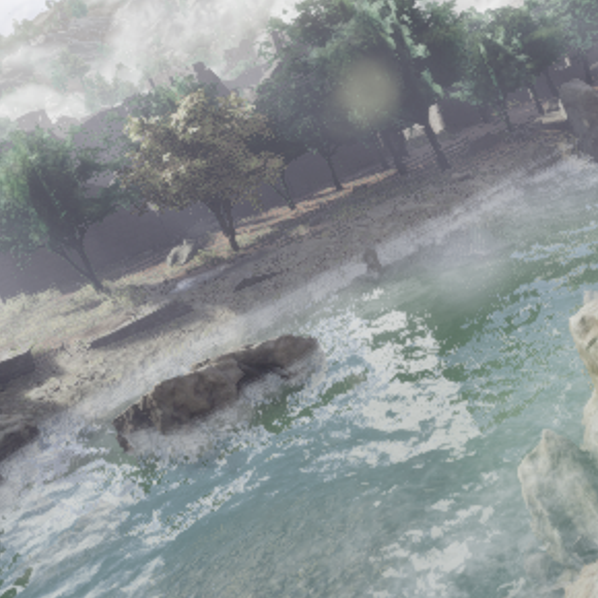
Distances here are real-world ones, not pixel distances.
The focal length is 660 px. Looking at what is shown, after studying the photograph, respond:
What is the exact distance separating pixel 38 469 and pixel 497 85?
33.7 metres

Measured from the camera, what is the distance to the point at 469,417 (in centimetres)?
1698

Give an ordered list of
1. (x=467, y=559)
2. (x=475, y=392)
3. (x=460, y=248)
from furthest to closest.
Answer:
(x=460, y=248), (x=475, y=392), (x=467, y=559)

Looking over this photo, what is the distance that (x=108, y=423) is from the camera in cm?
2431

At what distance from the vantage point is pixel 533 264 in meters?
24.6

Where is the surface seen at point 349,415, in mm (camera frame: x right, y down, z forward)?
(1551, 3077, 19387)

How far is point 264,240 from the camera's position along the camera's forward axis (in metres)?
35.5

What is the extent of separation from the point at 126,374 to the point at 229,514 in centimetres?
1056

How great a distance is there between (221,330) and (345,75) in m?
16.9

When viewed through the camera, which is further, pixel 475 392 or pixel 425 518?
pixel 475 392

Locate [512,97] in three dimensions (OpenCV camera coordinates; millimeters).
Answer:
(20158, -18905, 57930)

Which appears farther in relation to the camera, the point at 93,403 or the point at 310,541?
the point at 93,403

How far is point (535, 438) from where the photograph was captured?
600 inches

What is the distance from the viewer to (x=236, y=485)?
59.9 feet

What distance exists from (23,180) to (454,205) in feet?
67.5

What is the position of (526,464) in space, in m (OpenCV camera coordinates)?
(4.30, 3.02, 12.59)

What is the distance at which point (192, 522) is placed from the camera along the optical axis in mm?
17439

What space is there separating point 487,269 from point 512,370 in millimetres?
8242

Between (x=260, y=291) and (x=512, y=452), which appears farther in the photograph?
(x=260, y=291)

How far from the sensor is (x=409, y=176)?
38.8m

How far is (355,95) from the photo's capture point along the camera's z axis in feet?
127

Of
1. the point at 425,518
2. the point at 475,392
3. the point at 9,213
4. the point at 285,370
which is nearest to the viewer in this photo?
the point at 425,518

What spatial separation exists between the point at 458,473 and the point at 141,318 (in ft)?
55.9
